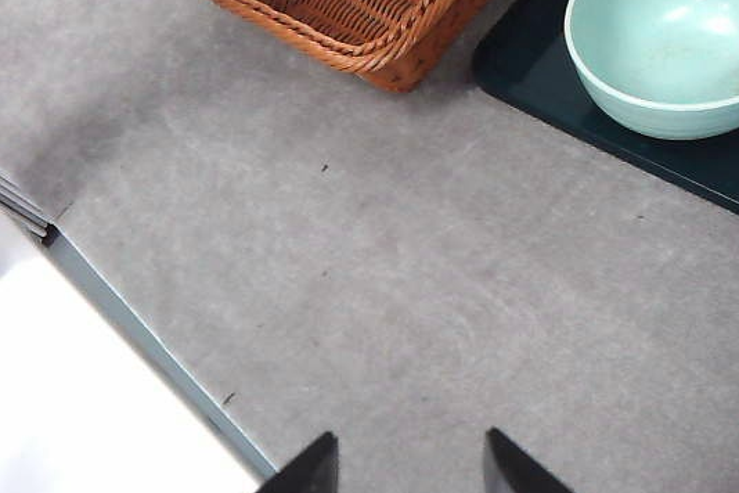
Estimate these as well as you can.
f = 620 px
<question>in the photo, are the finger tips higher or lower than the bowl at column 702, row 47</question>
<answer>lower</answer>
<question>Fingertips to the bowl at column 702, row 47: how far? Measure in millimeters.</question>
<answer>319 mm</answer>
